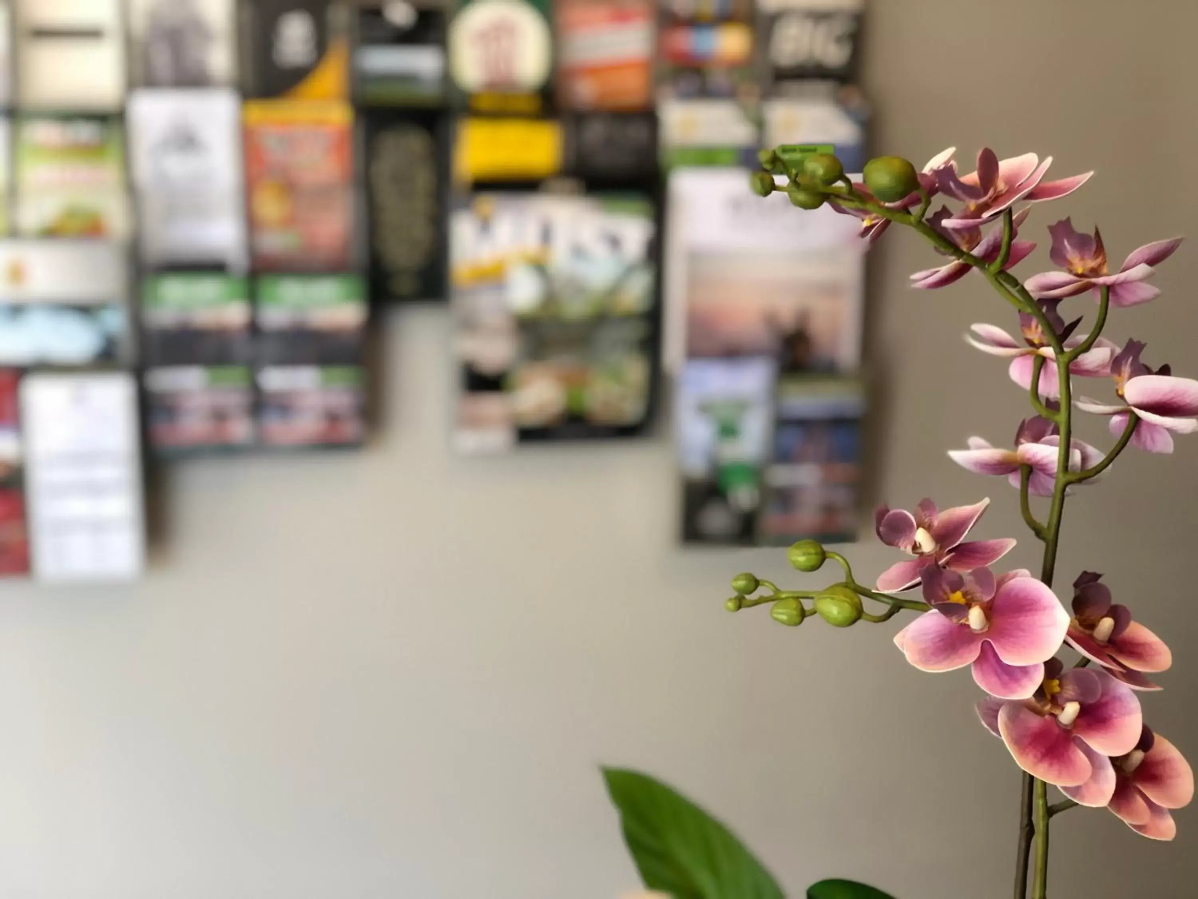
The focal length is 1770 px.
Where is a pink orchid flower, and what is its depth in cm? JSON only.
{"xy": [986, 628], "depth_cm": 77.0}
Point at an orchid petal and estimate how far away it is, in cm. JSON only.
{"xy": [1042, 746], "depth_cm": 77.4}
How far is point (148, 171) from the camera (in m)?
1.129
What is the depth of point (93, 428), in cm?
114.6
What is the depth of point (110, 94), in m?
1.119
